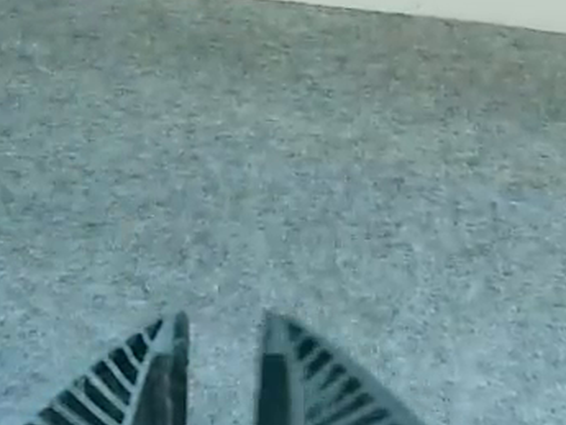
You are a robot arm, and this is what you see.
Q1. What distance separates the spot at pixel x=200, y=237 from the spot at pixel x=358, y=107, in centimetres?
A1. That's roughly 12.8 centimetres.

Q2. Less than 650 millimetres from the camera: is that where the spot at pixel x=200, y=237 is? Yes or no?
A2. yes

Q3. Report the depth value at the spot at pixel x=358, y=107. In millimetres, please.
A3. About 389 millimetres from the camera.

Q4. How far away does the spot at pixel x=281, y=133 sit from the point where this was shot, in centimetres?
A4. Roughly 36.4 centimetres.

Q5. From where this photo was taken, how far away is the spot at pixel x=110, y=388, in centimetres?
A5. Somewhere near 10.1 centimetres.

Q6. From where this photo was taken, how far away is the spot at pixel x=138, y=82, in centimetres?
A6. About 38.2 centimetres.

